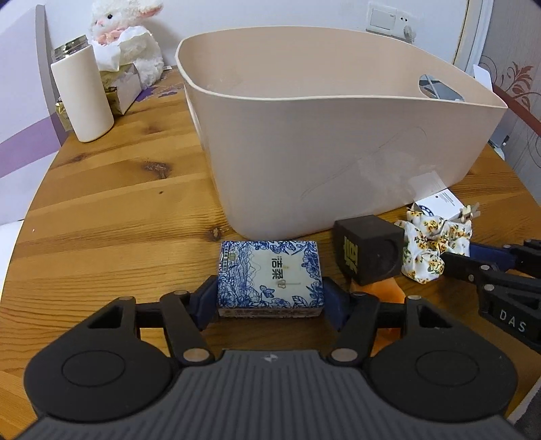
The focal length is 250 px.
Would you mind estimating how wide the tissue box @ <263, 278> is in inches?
2.3 inches
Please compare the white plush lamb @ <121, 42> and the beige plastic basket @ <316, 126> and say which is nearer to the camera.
The beige plastic basket
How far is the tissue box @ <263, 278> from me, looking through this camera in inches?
5.4 inches
